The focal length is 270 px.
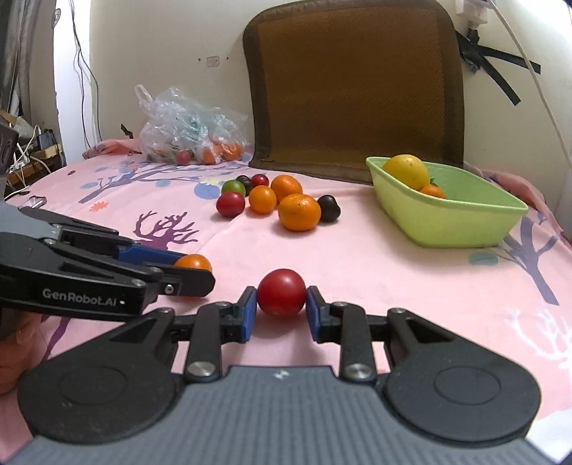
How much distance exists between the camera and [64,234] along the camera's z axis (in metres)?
0.13

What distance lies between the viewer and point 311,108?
0.44 metres

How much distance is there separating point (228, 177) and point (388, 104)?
0.29 metres

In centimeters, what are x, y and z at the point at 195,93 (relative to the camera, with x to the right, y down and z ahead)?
(-19.4, -31.3, 53.2)

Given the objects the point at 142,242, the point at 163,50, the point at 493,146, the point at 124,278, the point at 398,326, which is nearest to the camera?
the point at 398,326

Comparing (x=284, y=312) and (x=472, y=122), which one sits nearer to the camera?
(x=284, y=312)

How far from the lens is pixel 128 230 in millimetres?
264

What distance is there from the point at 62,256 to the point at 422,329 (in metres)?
0.16

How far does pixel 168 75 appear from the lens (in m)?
0.54

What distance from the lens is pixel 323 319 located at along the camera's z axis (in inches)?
3.99

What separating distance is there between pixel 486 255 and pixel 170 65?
0.71 metres

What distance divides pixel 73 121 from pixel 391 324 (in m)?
1.03

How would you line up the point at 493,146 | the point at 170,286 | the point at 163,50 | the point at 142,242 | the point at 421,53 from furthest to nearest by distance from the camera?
the point at 163,50, the point at 493,146, the point at 421,53, the point at 142,242, the point at 170,286

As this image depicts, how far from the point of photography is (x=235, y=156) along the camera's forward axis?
0.51 m

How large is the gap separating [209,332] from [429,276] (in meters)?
0.18

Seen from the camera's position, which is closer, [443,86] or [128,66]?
[443,86]

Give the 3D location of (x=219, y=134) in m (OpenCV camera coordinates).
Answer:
(-0.124, -0.195, 0.509)

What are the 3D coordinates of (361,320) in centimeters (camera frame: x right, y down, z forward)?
(2.8, 3.1, 8.5)

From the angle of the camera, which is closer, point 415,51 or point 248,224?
point 248,224

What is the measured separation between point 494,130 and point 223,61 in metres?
0.54

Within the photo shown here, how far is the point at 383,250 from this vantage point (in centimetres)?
22.7

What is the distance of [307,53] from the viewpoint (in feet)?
1.28

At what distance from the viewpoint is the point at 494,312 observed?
5.81 inches
